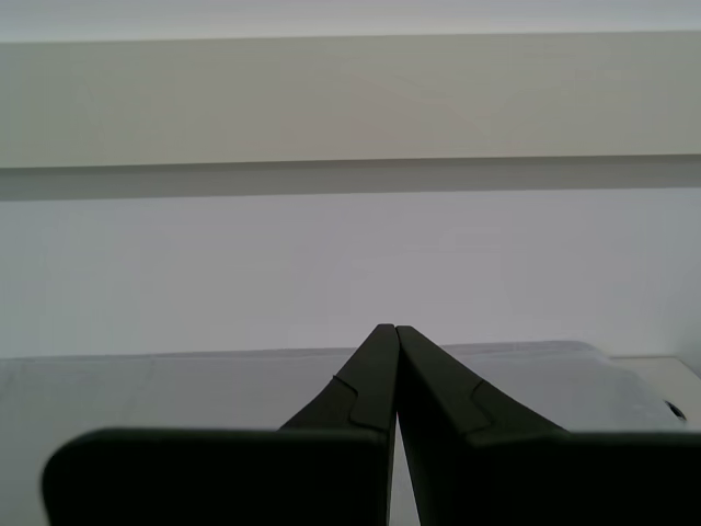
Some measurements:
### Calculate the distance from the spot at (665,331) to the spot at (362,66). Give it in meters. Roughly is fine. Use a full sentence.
The 3D distance between the spot at (665,331) and the spot at (362,66) comes to 0.53 m.

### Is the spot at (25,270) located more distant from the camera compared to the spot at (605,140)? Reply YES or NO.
YES

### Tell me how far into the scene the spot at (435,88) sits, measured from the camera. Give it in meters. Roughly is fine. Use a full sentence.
The spot at (435,88) is at a depth of 0.40 m.

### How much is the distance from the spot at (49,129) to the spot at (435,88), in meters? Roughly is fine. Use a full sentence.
A straight line from the spot at (49,129) to the spot at (435,88) would be 0.38 m long.

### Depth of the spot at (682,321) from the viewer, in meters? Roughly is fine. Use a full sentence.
Seen from the camera, the spot at (682,321) lies at a depth of 0.57 m.

